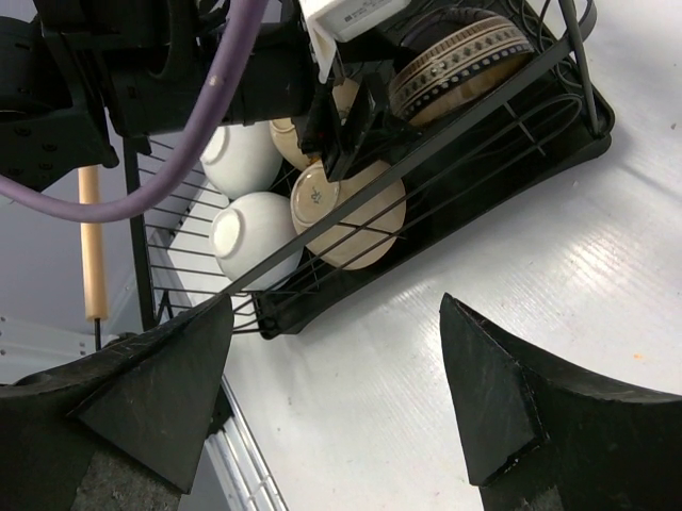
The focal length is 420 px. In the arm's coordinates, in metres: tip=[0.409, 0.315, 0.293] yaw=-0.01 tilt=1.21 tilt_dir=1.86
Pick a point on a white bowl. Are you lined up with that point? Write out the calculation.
White bowl: pixel (254, 228)
Going straight down, the gripper lands at: (540, 332)
Error right in the picture ~ -0.244 m
Error up in the picture ~ 0.109 m
Picture right, in the arm's axes = (cos(yaw), sin(yaw)) = (cos(-0.01), sin(-0.01)) = (1.000, -0.010)
Picture up, in the arm's axes = (-sin(yaw), cos(yaw)) = (0.010, 1.000)
Move = error right * picture right + error up * picture up = -0.244 * (1.000, -0.010) + 0.109 * (0.010, 1.000) = (-0.243, 0.111) m
Target = tip + move = (0.409, 0.315) + (-0.243, 0.111) = (0.166, 0.426) m
Length of the move = sqrt((-0.243)**2 + 0.111**2) = 0.267 m
Lined up (within 0.02 m)? 0.267 >= 0.02, so no
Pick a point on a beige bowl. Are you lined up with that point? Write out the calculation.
Beige bowl: pixel (315, 196)
Going straight down, the gripper lands at: (540, 332)
Error right in the picture ~ -0.150 m
Error up in the picture ~ 0.121 m
Picture right, in the arm's axes = (cos(yaw), sin(yaw)) = (cos(-0.01), sin(-0.01)) = (1.000, -0.010)
Picture up, in the arm's axes = (-sin(yaw), cos(yaw)) = (0.010, 1.000)
Move = error right * picture right + error up * picture up = -0.150 * (1.000, -0.010) + 0.121 * (0.010, 1.000) = (-0.149, 0.122) m
Target = tip + move = (0.409, 0.315) + (-0.149, 0.122) = (0.260, 0.437) m
Length of the move = sqrt((-0.149)**2 + 0.122**2) = 0.193 m
Lined up (within 0.02 m)? 0.193 >= 0.02, so no
